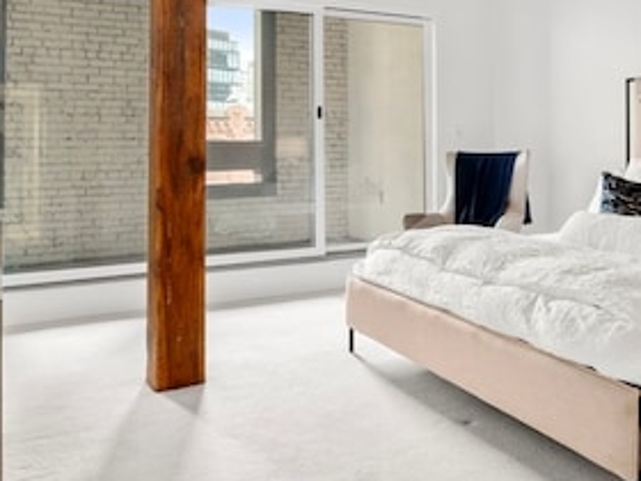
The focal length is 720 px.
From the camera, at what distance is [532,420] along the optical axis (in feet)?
7.98

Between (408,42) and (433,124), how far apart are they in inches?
27.7

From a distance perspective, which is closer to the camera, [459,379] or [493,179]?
[459,379]

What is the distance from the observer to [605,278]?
2356 millimetres

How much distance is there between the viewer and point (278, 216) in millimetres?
5512

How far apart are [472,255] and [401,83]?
3155mm

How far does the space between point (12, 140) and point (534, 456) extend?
3.68 metres

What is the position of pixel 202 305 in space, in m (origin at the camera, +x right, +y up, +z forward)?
(-0.50, -0.28, 3.50)

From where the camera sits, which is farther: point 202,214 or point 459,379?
point 202,214

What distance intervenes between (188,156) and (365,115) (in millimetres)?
2591

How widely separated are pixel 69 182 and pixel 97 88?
619mm

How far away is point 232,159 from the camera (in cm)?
533

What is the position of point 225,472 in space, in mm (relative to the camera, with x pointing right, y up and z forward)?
(-289, -761, 2642)

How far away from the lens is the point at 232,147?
532 centimetres

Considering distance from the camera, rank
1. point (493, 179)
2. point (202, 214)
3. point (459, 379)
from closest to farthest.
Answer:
point (459, 379) < point (202, 214) < point (493, 179)

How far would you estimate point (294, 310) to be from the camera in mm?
4861

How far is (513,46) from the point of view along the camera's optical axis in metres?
5.63

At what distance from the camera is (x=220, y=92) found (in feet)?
17.1

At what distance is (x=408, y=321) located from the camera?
3.21 meters

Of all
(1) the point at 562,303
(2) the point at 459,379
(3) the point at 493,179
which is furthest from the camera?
(3) the point at 493,179

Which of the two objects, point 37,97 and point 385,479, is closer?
point 385,479

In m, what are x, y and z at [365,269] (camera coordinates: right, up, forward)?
(0.24, -0.14, 3.71)

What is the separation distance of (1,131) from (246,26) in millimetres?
1655
